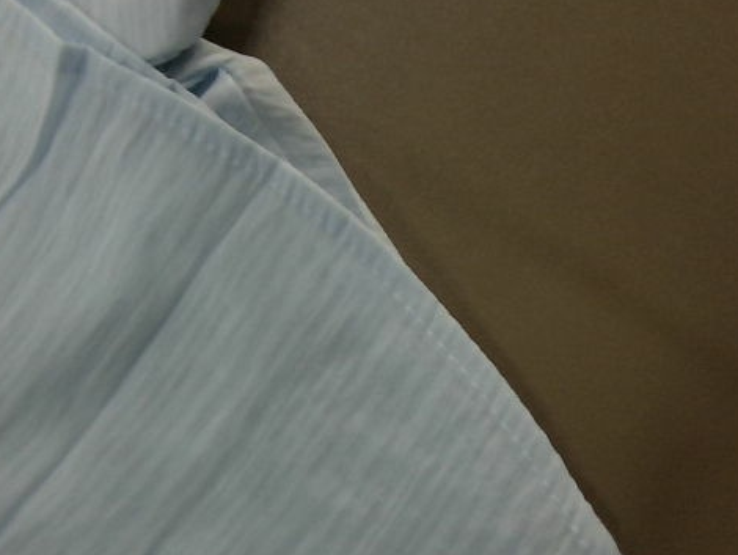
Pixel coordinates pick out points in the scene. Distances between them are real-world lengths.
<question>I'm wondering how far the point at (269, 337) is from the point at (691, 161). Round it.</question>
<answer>Just about 0.11 metres.</answer>
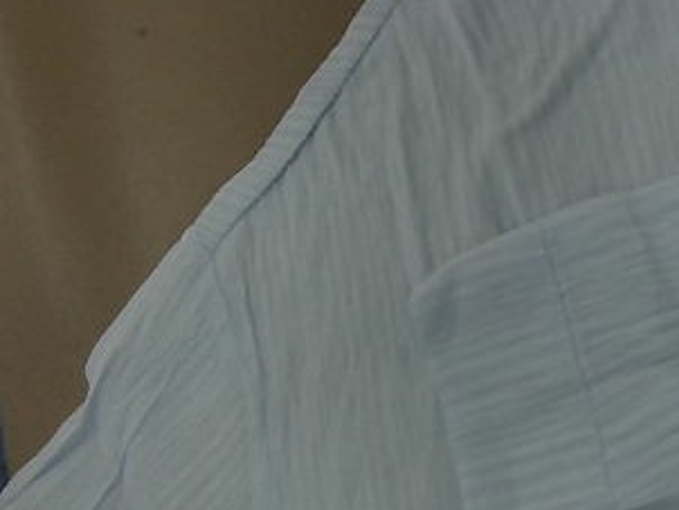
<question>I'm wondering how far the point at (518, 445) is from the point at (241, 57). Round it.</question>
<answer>Just about 0.19 metres.</answer>
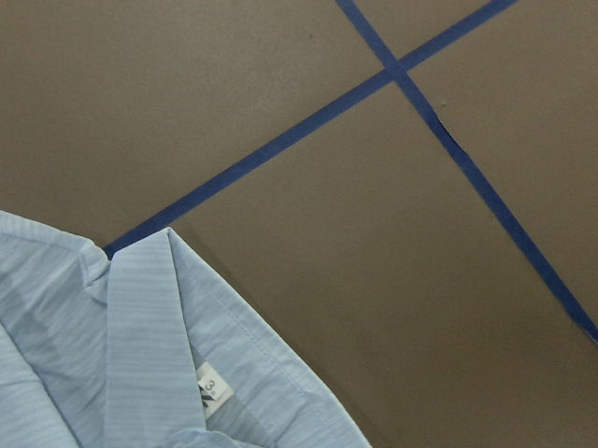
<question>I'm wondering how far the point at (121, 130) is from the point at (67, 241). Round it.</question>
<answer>Just about 0.08 metres.</answer>
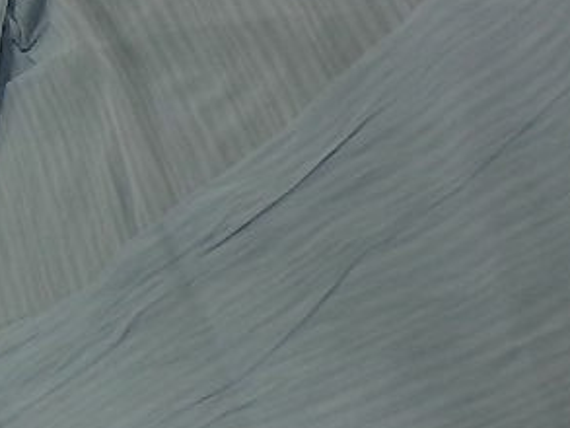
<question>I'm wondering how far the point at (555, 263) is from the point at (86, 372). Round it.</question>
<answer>Just about 0.16 metres.</answer>
